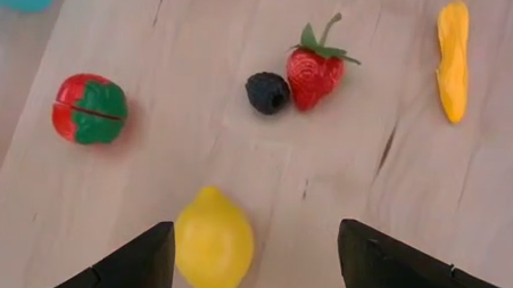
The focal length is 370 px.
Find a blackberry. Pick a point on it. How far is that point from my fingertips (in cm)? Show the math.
Where the fingertips would meet: at (249, 240), depth ≈ 11.0 cm
Blackberry: at (267, 93), depth ≈ 21.1 cm
Ahead = object depth − fingertip depth = 21.1 − 11.0 = 10.1 cm
Right of the fingertips ≈ 2.0 cm
Down from the fingertips ≈ -6.6 cm
Distance = √(ahead² + right² + down²) = √(10.1² + 2.0² + (-6.6)²) = 12.2 cm
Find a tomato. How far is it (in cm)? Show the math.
Position in the image: (89, 108)
Edges: (55, 101), (127, 119)
Apparent size = √((127 − 55)² + (119 − 101)²) = 74 px
Physical size ≈ 4.1 cm
Distance from the camera = focal length × physical size / apparent size = 370 × 4.1 / 74 = 20.5 cm
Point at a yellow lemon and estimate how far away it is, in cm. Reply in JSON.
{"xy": [212, 246], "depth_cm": 18.2}
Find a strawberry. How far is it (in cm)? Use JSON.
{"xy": [314, 67], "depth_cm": 20.0}
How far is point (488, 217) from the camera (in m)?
0.200
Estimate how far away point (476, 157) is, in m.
0.206
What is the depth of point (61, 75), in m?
0.255
